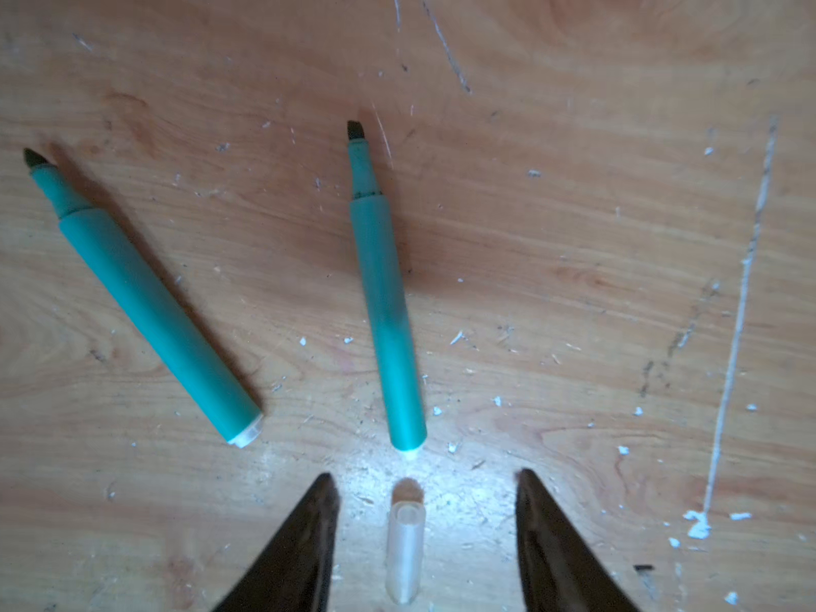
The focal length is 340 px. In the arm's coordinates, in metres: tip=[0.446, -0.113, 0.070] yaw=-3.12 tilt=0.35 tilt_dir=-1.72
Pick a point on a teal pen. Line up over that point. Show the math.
Teal pen: pixel (102, 245)
Where the gripper would land: (408, 418)
Offset right in the picture ~ -0.110 m
Offset up in the picture ~ 0.063 m
Picture right, in the arm's axes = (cos(yaw), sin(yaw)) = (cos(-3.12), sin(-3.12)) = (-1.000, -0.022)
Picture up, in the arm's axes = (-sin(yaw), cos(yaw)) = (0.022, -1.000)
Move = offset right * picture right + offset up * picture up = -0.110 * (-1.000, -0.022) + 0.063 * (0.022, -1.000) = (0.111, -0.061) m
New position = tip + move = (0.446, -0.113) + (0.111, -0.061) = (0.557, -0.174) m
Length of the move = sqrt(0.111**2 + (-0.061)**2) = 0.127 m
Lined up to begin with (within 0.02 m)? 0.127 >= 0.02, so no
